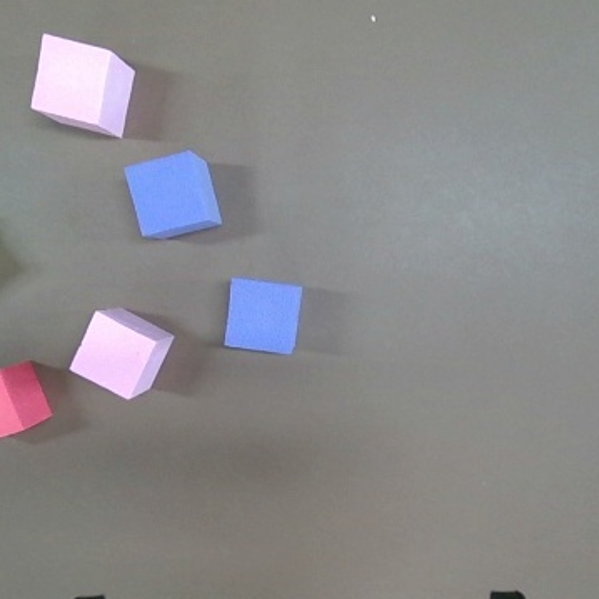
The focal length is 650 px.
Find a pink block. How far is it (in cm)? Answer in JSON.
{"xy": [122, 351], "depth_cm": 57.5}
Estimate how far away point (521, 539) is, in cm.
65.8
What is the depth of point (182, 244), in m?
0.621
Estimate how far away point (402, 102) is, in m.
0.595
